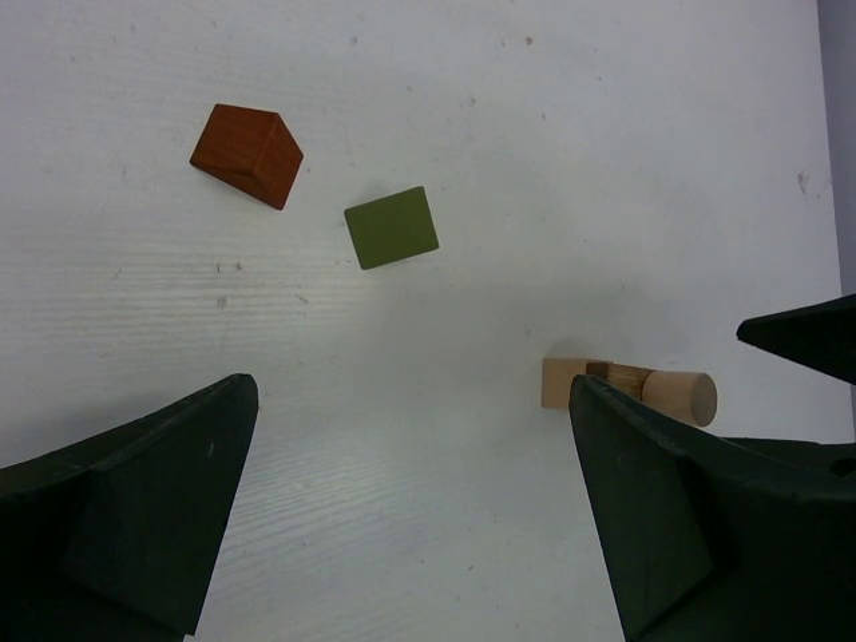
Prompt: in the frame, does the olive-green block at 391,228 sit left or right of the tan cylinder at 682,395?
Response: Left.

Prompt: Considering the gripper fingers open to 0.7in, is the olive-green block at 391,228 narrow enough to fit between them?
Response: No.

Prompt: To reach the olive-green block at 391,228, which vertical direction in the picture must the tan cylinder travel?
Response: Up.

